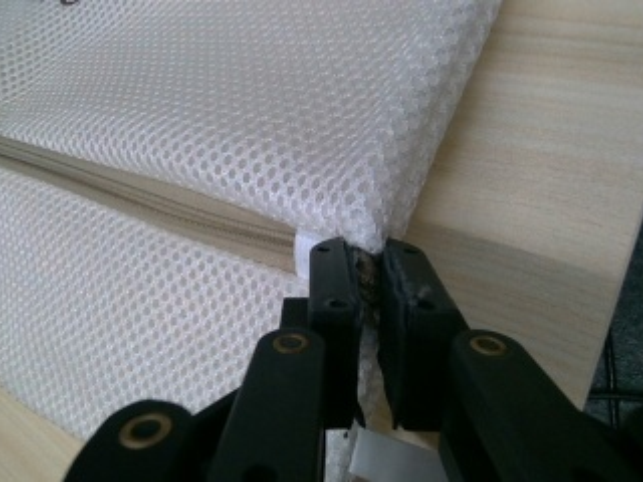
Please tell me the depth of point (x=352, y=137) as seen from the camera. A rough figure will do.
Answer: 11 centimetres
For this image, determine the depth of point (x=469, y=139). A rough figure will do.
Answer: 13 centimetres
Estimate the distance between the camera and point (x=272, y=153). A rough figure will do.
Answer: 11 centimetres
how far away is point (x=637, y=23) from the camera in this shot
A rough figure will do.
Answer: 12 centimetres
what is distance between point (x=469, y=139) and point (x=571, y=213)
A rough figure will do.
Answer: 3 centimetres
quick q: point (x=185, y=376) under 6 centimetres from the cam?
Answer: No
